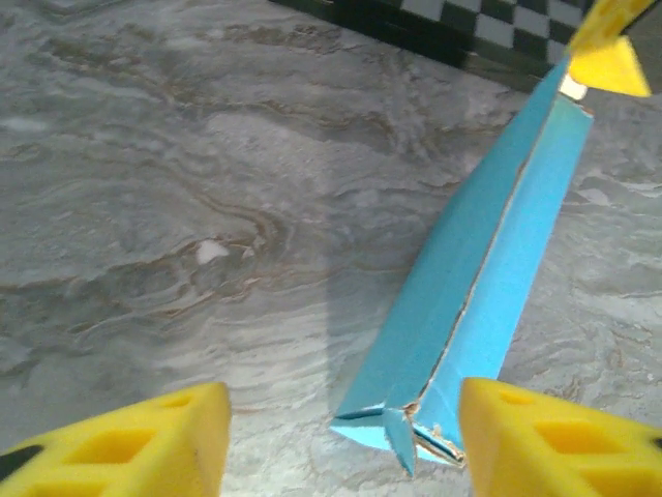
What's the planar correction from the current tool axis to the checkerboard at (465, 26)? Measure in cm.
right: 12.6, up: 10.0

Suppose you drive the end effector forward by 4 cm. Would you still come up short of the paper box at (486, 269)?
yes

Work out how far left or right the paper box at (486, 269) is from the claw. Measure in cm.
right: 6.1

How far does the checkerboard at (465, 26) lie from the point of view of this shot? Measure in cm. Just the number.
41.0

